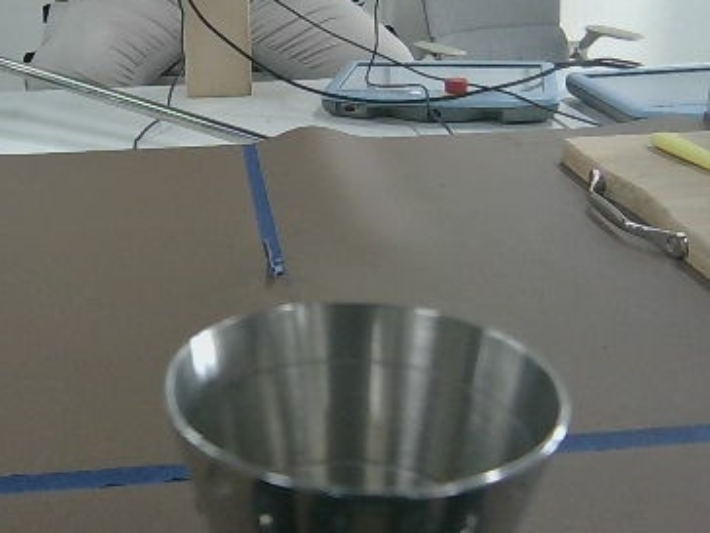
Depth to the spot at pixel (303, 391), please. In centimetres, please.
23.0
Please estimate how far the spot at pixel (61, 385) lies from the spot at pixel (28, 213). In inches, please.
8.4
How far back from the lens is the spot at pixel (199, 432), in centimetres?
20.9
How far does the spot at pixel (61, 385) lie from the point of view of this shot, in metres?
0.367
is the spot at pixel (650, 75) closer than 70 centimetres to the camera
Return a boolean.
false
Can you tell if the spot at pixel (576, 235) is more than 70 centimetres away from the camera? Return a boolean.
false
